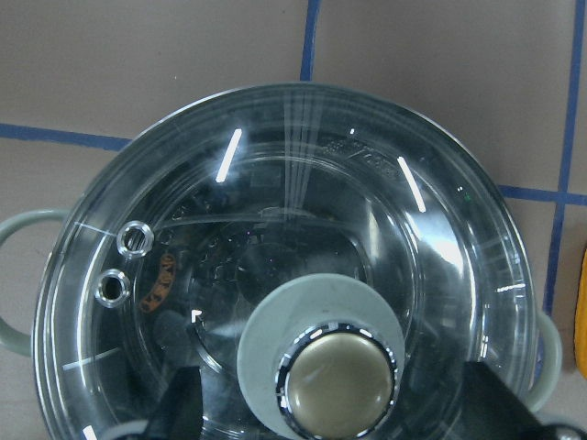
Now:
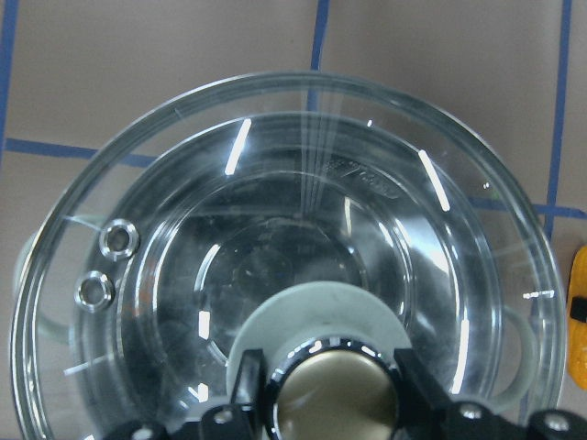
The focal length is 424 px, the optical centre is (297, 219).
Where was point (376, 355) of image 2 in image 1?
moved
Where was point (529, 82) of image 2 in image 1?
[541, 58]
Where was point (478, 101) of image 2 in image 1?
[486, 79]
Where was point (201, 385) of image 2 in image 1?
hidden
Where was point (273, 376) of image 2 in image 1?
moved
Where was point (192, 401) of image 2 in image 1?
hidden
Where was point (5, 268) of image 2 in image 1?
out of view
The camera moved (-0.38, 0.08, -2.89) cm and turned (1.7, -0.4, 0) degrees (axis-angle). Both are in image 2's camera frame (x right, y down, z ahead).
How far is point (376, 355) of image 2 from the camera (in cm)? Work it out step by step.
Same point in image 1: it moved, so can't triangulate
Depth by eye ≈ 14.6 cm
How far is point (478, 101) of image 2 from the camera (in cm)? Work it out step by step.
Same point in image 1: (486, 79)
Lens distortion: small
With the camera's turn undone = (486, 79) rotated by (-1.7, 0.4, 0) degrees = (488, 92)
Parallax in x = 488 - 478 = 10 px
Pixels from centre = 488 - 297 = 191 px
Depth = (focal length * move right - pixels from centre * move ahead) / parallax = (424 * (-0.38) - 191 * (-2.89)) / 10 = (-161.12 - (-551.99)) / 10 = 390.87 / 10 = 39.1 cm
